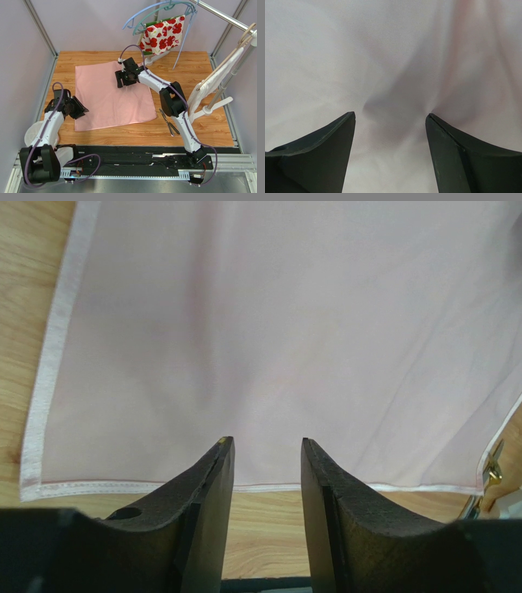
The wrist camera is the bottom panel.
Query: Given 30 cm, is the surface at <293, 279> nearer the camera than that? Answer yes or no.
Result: Yes
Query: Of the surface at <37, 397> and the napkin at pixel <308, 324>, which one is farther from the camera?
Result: The napkin at pixel <308, 324>
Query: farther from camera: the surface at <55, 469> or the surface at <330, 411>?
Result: The surface at <330, 411>
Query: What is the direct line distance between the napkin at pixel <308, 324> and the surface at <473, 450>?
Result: ~32.4 cm
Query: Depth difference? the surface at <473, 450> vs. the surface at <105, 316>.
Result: ~25.6 cm
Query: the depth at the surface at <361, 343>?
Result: ~25.1 cm
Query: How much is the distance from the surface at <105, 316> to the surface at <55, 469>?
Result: ~8.7 cm
